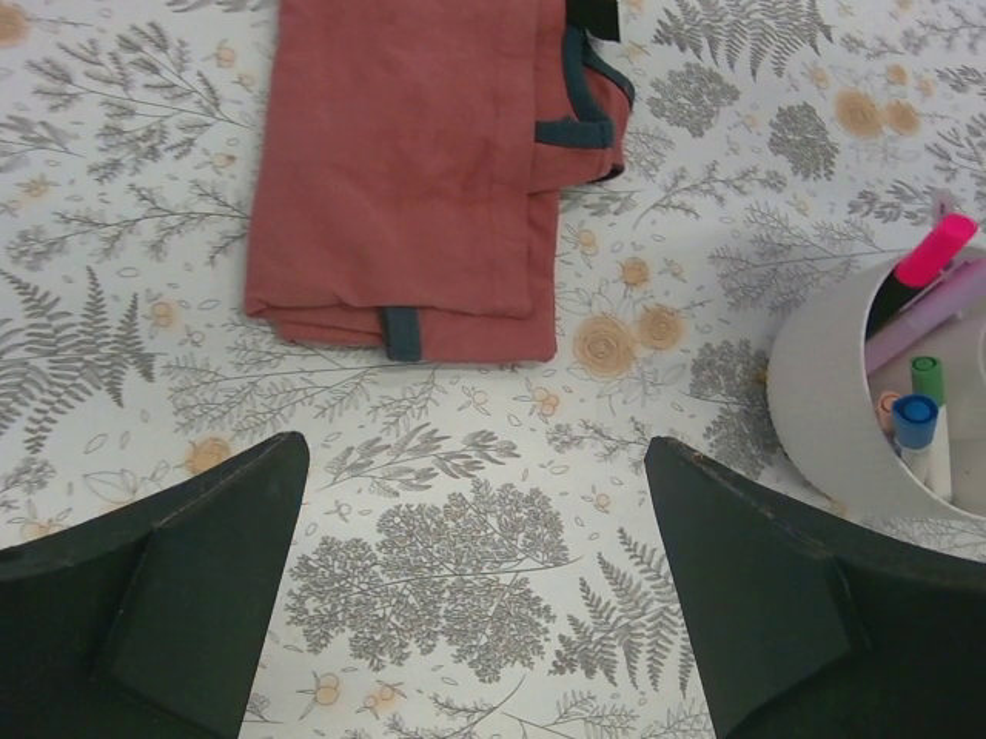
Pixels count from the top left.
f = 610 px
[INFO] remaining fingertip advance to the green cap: 97 mm
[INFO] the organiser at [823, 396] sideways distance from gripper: right by 183 mm
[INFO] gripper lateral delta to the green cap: right by 205 mm
